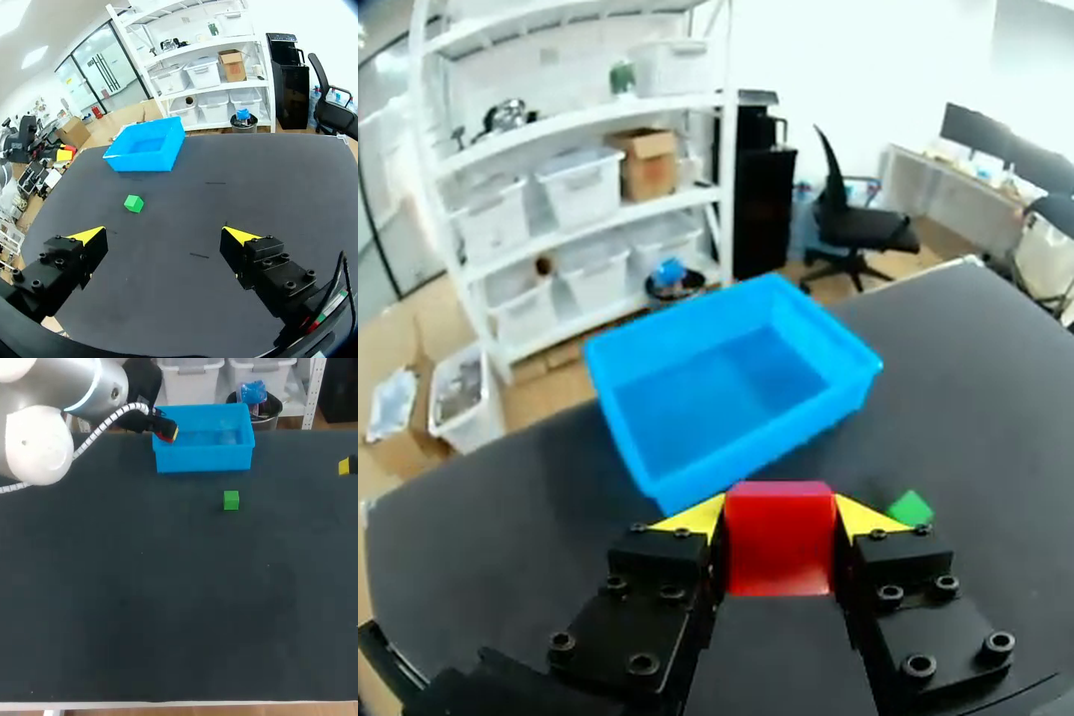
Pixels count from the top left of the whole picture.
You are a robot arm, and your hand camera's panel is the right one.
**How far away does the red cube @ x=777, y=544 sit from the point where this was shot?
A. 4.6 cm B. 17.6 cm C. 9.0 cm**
C. 9.0 cm

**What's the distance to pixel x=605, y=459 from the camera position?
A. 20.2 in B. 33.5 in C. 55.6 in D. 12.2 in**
D. 12.2 in

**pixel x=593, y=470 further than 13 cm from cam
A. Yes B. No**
A. Yes

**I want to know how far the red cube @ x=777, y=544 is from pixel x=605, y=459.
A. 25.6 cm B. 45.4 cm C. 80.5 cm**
A. 25.6 cm

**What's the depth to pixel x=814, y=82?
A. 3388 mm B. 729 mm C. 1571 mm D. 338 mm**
C. 1571 mm

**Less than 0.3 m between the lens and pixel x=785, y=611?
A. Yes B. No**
A. Yes

